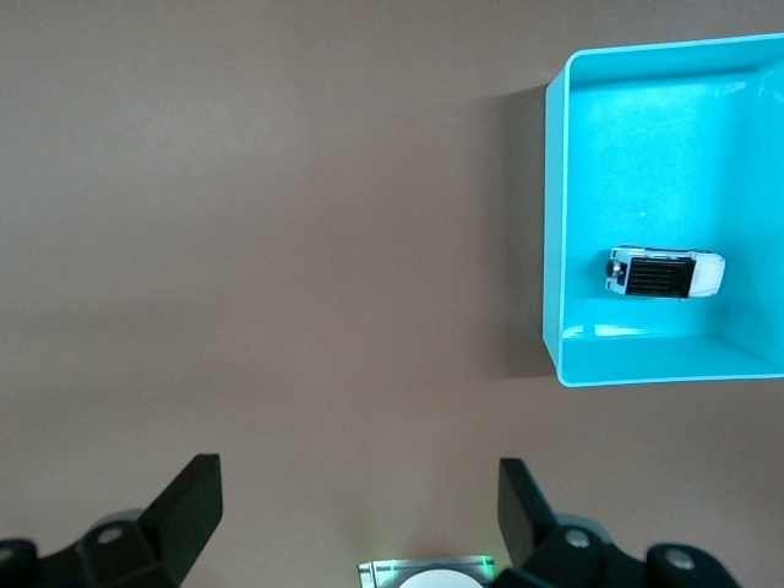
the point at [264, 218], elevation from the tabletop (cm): 0.0
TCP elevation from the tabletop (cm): 39.4
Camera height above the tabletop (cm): 53.6
